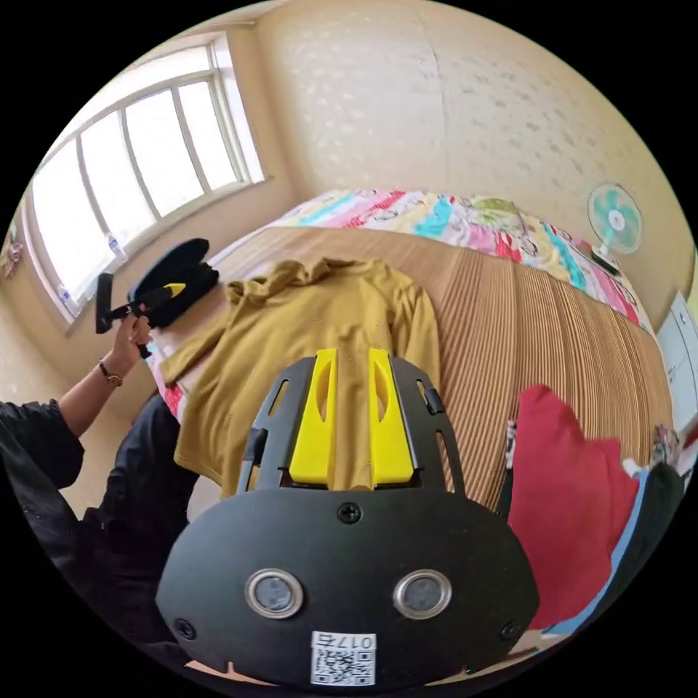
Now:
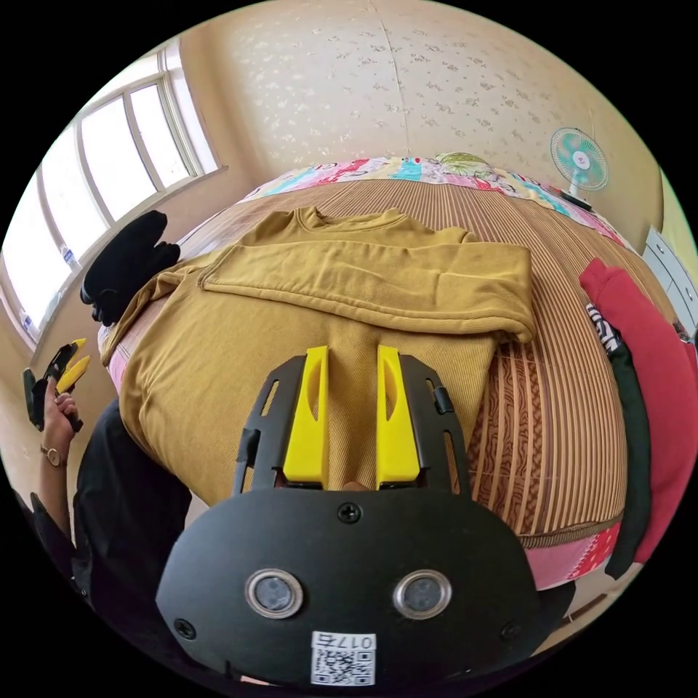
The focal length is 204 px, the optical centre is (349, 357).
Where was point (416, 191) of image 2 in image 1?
[426, 259]
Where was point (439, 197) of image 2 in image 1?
[444, 270]
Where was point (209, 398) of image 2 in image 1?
[236, 431]
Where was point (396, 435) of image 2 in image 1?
moved
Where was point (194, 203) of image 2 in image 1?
[238, 211]
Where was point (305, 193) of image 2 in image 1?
[334, 236]
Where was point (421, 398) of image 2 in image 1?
moved
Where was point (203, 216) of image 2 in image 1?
[246, 224]
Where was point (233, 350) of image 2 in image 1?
[252, 406]
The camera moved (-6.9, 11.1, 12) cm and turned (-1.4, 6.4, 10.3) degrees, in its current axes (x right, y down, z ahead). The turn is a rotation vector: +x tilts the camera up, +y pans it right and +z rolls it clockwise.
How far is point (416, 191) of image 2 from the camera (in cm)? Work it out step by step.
In image 1: (426, 259)
Lens distortion: too large to triangulate
Depth ~ 41.8 cm
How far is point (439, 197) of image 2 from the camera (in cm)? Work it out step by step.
In image 1: (444, 270)
Lens distortion: too large to triangulate
Depth ~ 38.1 cm
